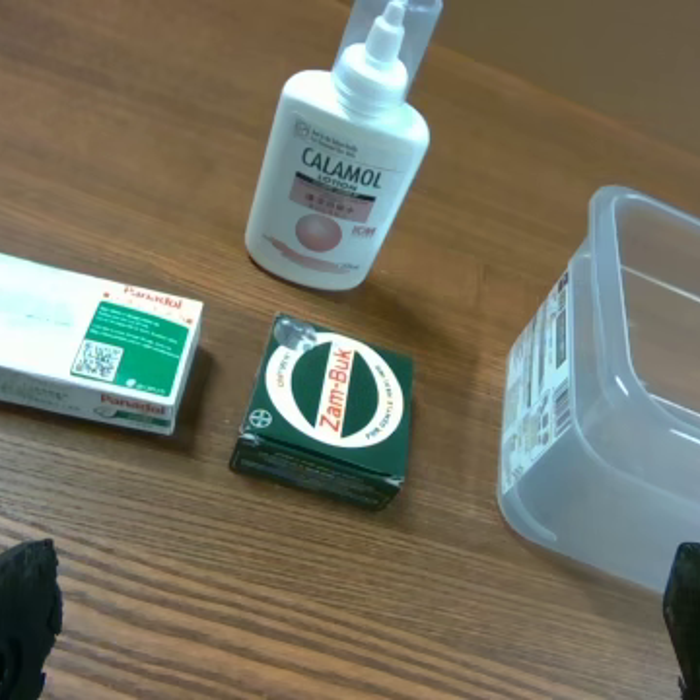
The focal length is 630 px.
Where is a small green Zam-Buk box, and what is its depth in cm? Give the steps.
Location: (323, 428)
Endpoints: (254, 391), (408, 439)
Size in pixels = √((408 − 254)² + (439 − 391)²) = 161 px
Physical size ≈ 6.1 cm
Distance from the camera = focal length × physical size / size in pixels = 630 × 6.1 / 161 = 23.9 cm
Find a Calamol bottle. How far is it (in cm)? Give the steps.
Location: (350, 137)
Endpoints: (275, 123), (420, 160)
Size in pixels = √((420 − 275)² + (160 − 123)²) = 150 px
Physical size ≈ 6.0 cm
Distance from the camera = focal length × physical size / size in pixels = 630 × 6.0 / 150 = 25.2 cm
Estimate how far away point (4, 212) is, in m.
0.279
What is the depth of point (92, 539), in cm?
20.5
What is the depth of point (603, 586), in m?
0.259
